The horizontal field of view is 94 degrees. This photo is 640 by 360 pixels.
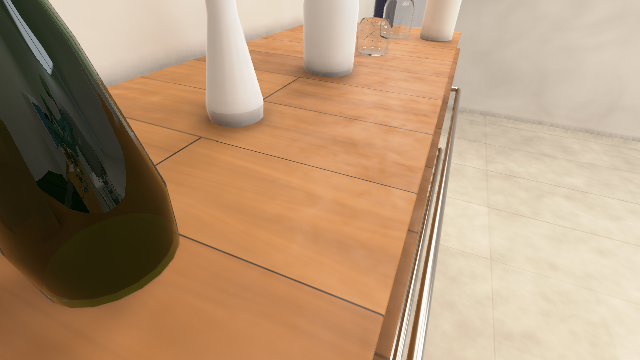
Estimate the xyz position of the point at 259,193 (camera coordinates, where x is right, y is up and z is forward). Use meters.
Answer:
(-0.059, -0.013, 0.293)

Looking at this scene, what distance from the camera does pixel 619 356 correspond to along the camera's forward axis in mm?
1163

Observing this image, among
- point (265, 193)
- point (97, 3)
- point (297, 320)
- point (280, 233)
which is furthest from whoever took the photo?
point (97, 3)

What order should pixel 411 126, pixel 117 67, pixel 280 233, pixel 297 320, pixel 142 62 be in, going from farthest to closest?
pixel 142 62 > pixel 117 67 > pixel 411 126 > pixel 280 233 > pixel 297 320

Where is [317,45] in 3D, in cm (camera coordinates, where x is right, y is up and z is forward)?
(-0.5, 25.4, 56.8)

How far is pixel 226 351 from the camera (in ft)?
0.57

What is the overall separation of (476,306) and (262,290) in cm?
141.2

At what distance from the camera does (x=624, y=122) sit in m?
2.62

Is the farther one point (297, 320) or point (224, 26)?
point (224, 26)

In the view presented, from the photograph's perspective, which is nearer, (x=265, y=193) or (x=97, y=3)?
(x=265, y=193)

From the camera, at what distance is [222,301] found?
0.654 ft

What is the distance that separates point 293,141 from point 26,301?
274mm

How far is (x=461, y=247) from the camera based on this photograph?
62.76 inches

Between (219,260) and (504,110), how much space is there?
11.102ft

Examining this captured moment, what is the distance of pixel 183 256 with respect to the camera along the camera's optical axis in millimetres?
229

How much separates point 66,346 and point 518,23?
3.32 metres

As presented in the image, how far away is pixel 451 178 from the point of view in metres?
2.11

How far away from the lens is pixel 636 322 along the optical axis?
1278 mm

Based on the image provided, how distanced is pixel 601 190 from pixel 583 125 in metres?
1.03

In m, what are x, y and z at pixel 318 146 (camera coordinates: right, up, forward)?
(-0.002, 0.041, 0.371)

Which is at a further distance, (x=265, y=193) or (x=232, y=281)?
(x=265, y=193)

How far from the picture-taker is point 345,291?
208 mm

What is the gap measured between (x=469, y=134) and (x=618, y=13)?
4.366 ft
